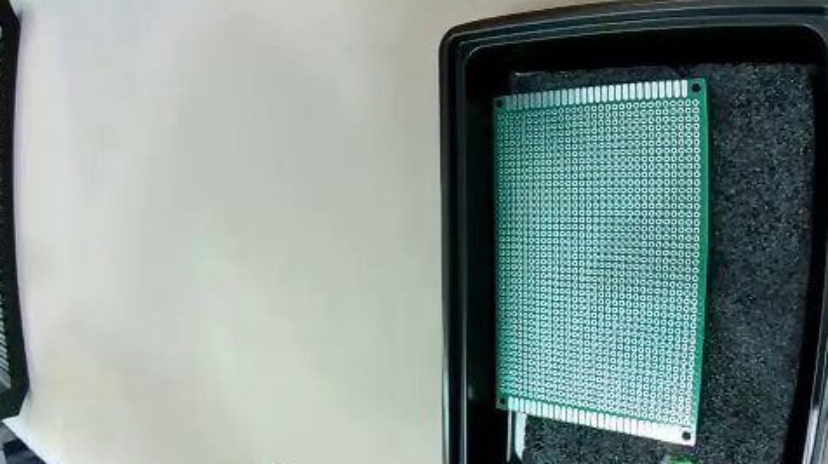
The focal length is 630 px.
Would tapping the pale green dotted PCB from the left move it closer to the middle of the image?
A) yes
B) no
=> B)
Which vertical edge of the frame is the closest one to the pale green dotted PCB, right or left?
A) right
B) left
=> A)
